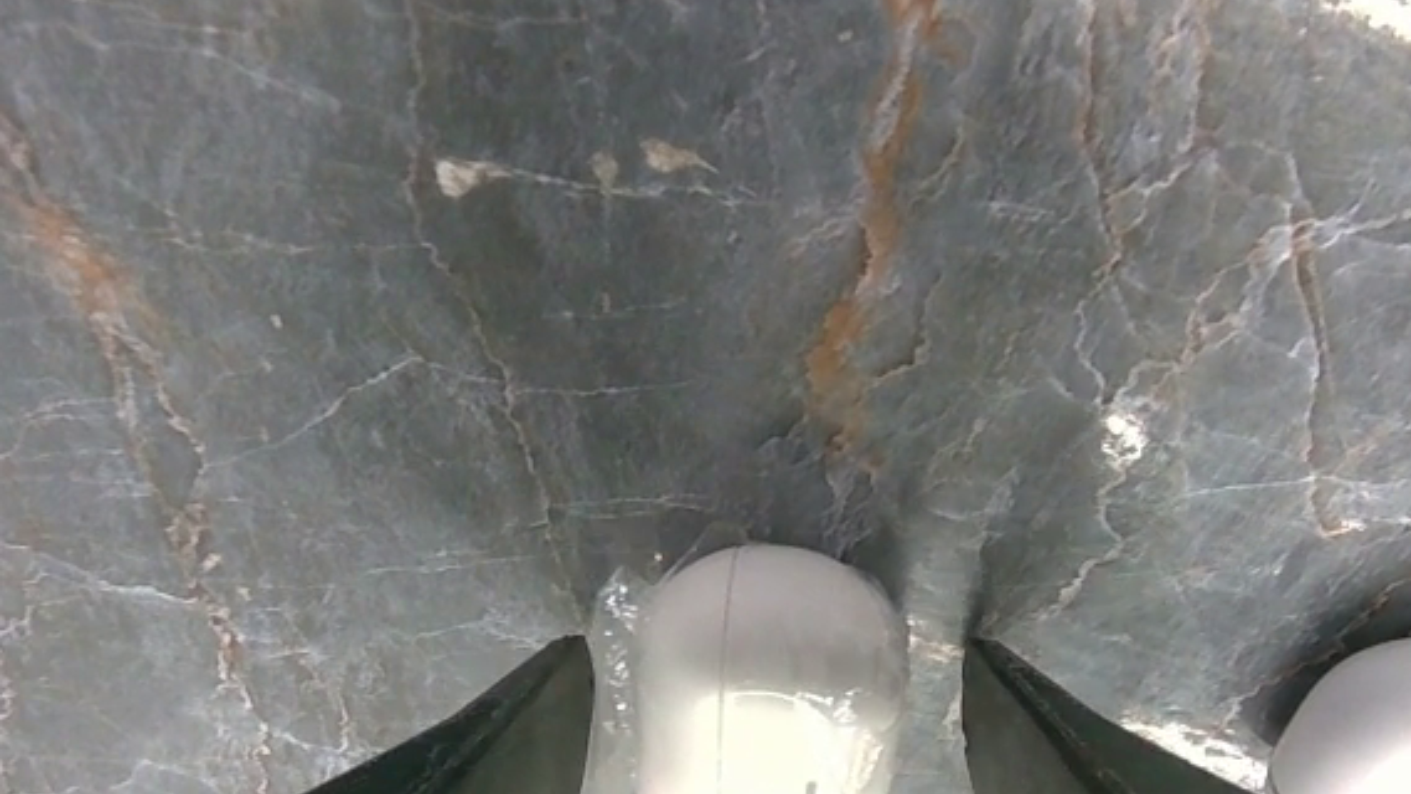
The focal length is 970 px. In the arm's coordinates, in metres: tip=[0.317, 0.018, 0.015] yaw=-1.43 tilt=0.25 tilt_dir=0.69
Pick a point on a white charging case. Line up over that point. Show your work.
White charging case: pixel (760, 745)
Going straight down, the gripper lands at: (776, 658)
Gap right in the image: about 0.001 m
Gap up in the image: about 0.004 m
Image right, in the arm's axes = (cos(yaw), sin(yaw)) = (cos(-1.43), sin(-1.43)) = (0.140, -0.990)
Image up, in the arm's axes = (-sin(yaw), cos(yaw)) = (0.990, 0.140)
Move = gap right * image right + gap up * image up = 0.001 * (0.140, -0.990) + 0.004 * (0.990, 0.140) = (0.004, 0.000) m
Goal = tip + move = (0.317, 0.018) + (0.004, 0.000) = (0.321, 0.018) m
Distance to move = sqrt(0.004^2 + 0.000^2) = 0.004 m
Lined up before moving (within 0.02 m)? 0.004 < 0.02, so yes
